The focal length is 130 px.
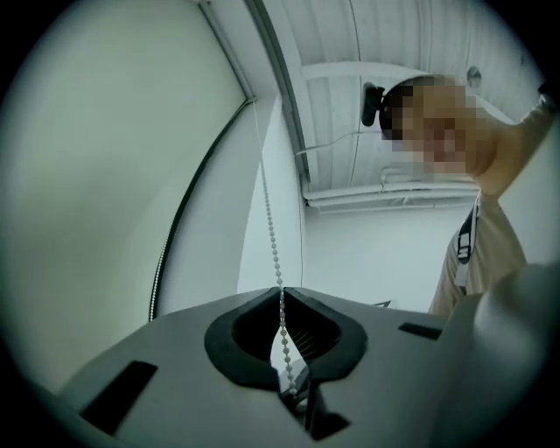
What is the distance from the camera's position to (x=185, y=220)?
0.318 m

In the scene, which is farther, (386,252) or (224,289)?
(386,252)

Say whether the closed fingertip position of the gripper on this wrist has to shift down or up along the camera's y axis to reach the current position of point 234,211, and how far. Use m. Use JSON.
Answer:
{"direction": "up", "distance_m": 0.080}

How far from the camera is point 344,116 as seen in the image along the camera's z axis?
104.3 cm

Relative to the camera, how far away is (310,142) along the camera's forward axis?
1.158m

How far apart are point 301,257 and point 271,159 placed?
2.413 feet

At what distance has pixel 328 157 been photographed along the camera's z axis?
1.519 meters

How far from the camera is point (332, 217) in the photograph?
74.25 inches

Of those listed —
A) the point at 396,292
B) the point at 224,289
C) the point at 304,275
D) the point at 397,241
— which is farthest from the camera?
the point at 397,241

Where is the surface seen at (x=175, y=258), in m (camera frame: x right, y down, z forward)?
(-0.257, 0.085, 0.266)

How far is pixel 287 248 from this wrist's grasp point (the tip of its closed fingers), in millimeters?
497

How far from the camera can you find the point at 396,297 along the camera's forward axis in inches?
47.70

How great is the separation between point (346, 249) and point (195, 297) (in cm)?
176.6

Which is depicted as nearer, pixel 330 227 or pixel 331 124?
pixel 331 124

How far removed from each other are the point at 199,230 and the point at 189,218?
0.225 ft

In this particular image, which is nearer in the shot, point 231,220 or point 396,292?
point 231,220

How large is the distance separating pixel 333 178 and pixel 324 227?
2.444 feet

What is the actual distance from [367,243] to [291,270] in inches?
57.65

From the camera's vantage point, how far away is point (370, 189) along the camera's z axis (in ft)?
4.590

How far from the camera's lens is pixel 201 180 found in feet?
1.258

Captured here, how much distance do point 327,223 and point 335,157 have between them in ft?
2.965

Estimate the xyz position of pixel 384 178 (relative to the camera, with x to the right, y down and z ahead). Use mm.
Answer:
(1217, -539, 1290)

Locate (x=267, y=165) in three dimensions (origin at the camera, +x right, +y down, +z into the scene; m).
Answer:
(-0.045, -0.184, 0.400)

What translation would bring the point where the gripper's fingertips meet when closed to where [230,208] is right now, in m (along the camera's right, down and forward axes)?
(-0.121, -0.087, 0.173)

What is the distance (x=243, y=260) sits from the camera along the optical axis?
22.7 cm

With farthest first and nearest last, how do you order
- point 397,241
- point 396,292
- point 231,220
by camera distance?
point 397,241
point 396,292
point 231,220

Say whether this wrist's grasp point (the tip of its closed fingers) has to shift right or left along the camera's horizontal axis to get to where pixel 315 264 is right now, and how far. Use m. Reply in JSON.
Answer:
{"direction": "right", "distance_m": 0.429}
